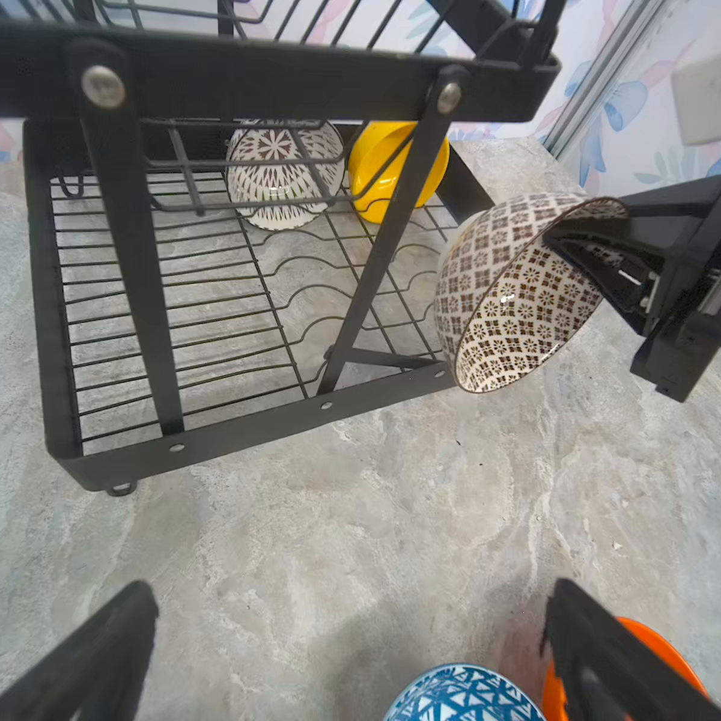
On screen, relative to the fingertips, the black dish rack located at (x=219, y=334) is higher.
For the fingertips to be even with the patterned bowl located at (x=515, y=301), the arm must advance 20.4 cm.
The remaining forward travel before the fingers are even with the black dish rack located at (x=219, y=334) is 26.0 cm.
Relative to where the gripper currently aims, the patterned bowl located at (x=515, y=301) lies 11.5 cm right and 0.2 cm up.
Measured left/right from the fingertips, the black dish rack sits 10.9 cm left.
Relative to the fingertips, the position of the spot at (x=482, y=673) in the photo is lower.
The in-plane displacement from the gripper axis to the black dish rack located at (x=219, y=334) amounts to 10.9 cm left and 4.2 cm down.
